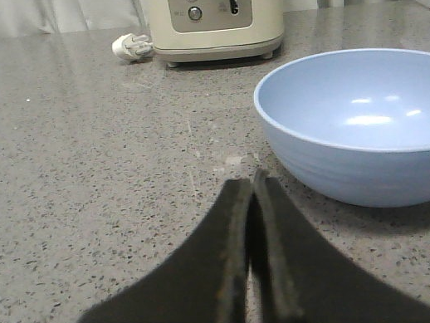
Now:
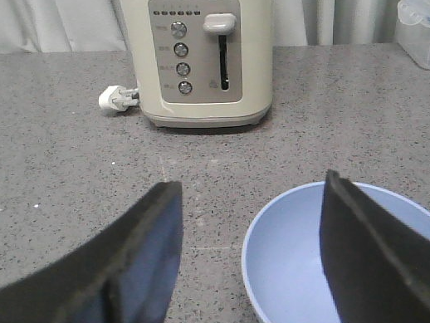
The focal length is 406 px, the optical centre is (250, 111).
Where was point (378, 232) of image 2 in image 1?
on the gripper
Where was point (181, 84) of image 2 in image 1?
[190, 9]
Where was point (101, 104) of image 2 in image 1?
[115, 50]
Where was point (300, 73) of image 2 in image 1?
[312, 25]
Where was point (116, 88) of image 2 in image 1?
[129, 36]
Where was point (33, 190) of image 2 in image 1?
[47, 114]
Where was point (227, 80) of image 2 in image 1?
[236, 3]
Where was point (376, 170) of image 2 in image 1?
hidden
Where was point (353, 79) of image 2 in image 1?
[366, 24]
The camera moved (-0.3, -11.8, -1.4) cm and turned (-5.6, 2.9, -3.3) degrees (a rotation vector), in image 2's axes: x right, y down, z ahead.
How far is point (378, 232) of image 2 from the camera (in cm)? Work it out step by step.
Same point in image 1: it moves with the camera, so can't triangulate
Depth ≈ 8.3 cm
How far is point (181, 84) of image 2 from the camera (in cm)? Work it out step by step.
Same point in image 1: (190, 9)
Lens distortion: small
Without the rotation = (190, 9) rotated by (5.6, -2.9, 3.3) degrees = (174, -40)
Disparity in y = -40 − 84 = -124 px
Pixels from centre = -40 − 111 = -151 px
Depth = (focal length × move down − pixels from centre × move ahead) / disparity = (406 × (-11.8) − (-151) × (-1.4)) / (-124) = (-4790.8 − 211.4) / (-124) = -5002.2 / (-124) = 40.3 cm
